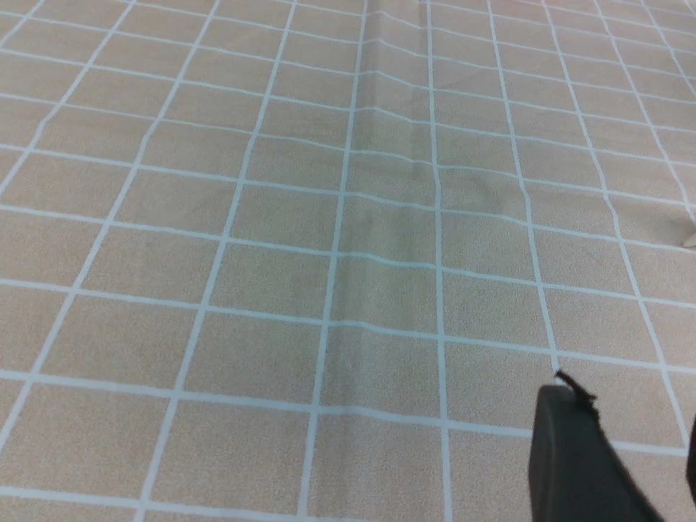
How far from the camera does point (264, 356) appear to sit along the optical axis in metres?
0.26

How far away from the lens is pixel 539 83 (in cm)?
43.7

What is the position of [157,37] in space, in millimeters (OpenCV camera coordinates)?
(-116, -137, 413)

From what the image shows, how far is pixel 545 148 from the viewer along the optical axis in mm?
386

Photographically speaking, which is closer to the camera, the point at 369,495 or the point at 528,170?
the point at 369,495

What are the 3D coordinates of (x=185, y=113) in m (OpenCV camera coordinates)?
(-0.087, -0.080, 0.361)

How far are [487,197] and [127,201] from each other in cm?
17.9

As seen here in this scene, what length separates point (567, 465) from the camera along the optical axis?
0.289 feet

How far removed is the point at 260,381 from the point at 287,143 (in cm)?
15.1

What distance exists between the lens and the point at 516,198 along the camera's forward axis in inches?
13.71

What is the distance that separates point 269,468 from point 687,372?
185 mm

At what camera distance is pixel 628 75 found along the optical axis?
465mm

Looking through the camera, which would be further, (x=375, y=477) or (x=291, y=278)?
(x=291, y=278)

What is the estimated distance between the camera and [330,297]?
28.4 centimetres

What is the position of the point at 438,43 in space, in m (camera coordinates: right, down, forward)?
(0.064, -0.152, 0.457)

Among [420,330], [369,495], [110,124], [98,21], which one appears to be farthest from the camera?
[98,21]

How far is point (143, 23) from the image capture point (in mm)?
422

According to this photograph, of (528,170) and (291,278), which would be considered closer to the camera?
(291,278)

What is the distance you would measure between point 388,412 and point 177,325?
90mm

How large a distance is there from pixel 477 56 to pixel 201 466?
0.34 m

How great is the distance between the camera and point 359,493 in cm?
22.4

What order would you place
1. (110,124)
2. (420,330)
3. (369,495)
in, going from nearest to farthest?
(369,495)
(420,330)
(110,124)

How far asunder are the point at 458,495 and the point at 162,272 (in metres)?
0.15
